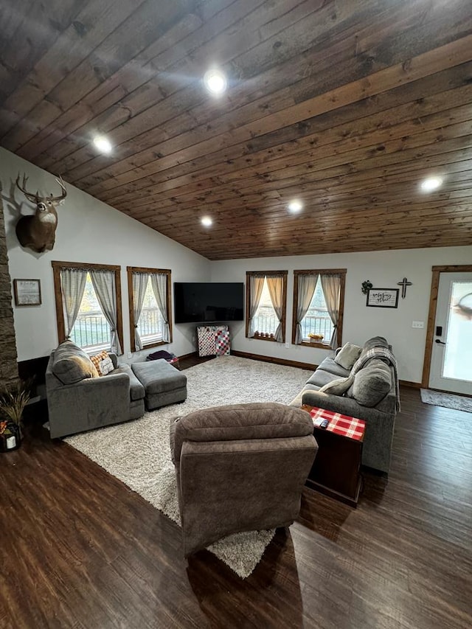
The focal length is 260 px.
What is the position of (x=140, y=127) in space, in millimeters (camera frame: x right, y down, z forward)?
(-935, -1827, 2533)

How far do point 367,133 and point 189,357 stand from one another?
18.1ft

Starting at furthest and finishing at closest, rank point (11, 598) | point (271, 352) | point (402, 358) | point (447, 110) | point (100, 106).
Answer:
point (271, 352), point (402, 358), point (100, 106), point (447, 110), point (11, 598)

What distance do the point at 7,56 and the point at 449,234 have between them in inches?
212

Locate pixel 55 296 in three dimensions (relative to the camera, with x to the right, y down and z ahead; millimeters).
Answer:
(-2788, -274, 4000)

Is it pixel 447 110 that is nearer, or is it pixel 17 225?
pixel 447 110

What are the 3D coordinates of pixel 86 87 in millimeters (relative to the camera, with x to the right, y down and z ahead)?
(-1241, -1888, 2150)

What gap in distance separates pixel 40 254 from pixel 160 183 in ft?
6.74

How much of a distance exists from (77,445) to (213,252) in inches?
184

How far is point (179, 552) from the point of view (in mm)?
1791

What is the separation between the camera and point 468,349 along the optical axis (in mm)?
4297

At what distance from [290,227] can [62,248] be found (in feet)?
12.0

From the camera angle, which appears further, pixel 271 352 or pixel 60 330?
pixel 271 352

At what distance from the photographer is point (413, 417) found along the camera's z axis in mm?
3672

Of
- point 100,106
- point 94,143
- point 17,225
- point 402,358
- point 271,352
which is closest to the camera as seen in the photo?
point 100,106

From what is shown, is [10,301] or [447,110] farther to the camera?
[10,301]

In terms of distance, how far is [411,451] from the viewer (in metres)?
2.93

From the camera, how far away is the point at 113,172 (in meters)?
3.48

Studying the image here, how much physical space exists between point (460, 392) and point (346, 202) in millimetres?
3790

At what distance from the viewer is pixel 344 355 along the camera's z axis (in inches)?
175

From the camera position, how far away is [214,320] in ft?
21.2

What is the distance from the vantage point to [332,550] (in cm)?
181

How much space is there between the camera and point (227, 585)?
1.60 m
